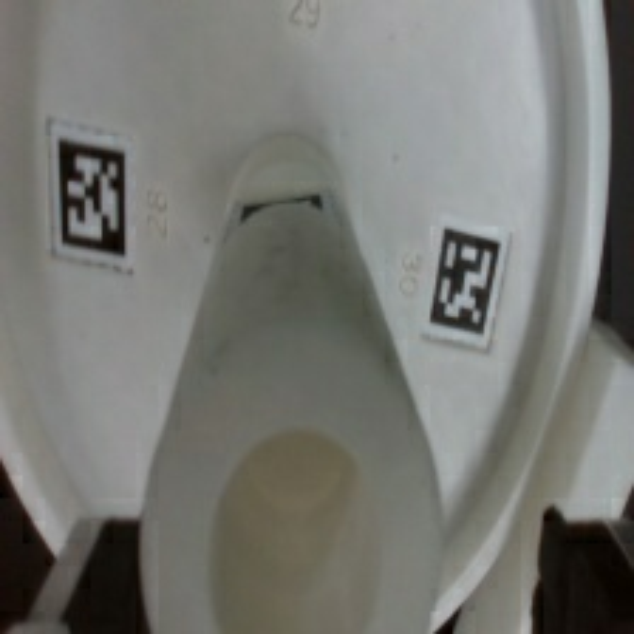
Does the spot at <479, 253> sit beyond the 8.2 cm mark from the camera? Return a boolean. True
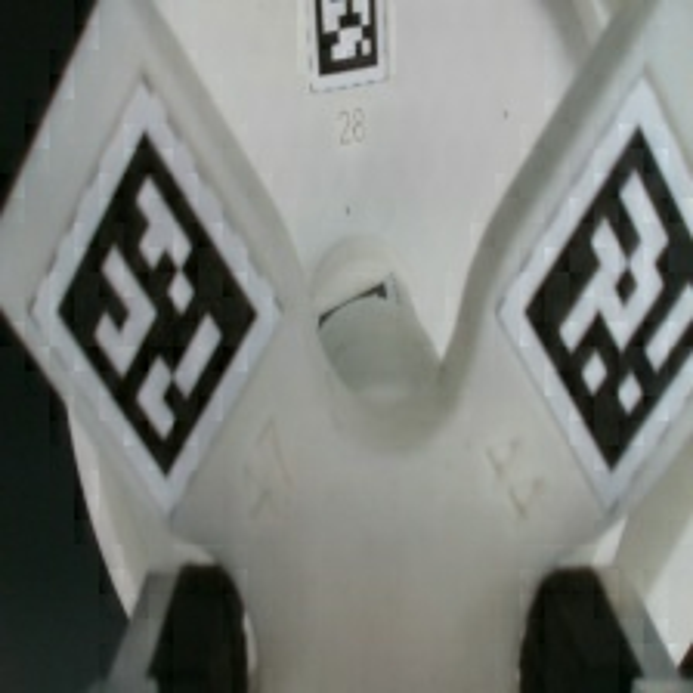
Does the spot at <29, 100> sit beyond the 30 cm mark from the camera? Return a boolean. False
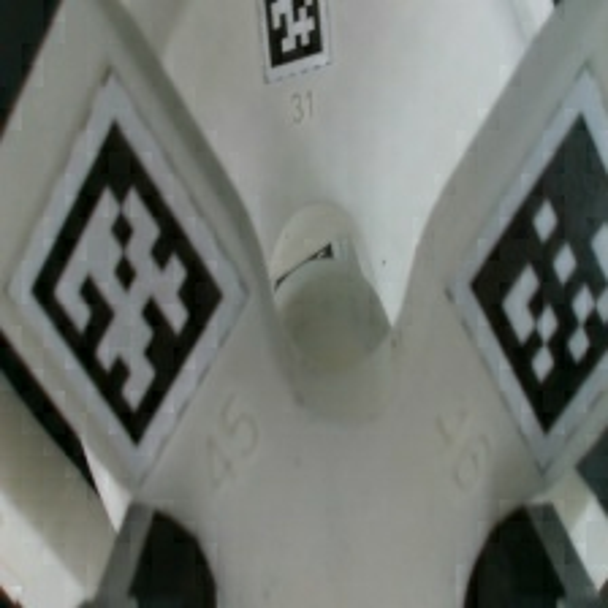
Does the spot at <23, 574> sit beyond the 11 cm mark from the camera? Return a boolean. True
